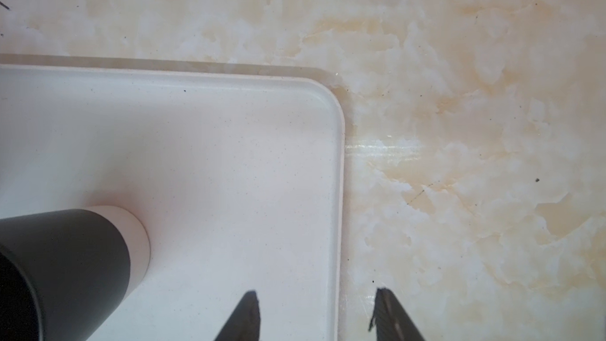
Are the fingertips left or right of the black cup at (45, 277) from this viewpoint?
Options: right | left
right
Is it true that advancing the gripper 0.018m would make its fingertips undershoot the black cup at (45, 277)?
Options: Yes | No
Yes
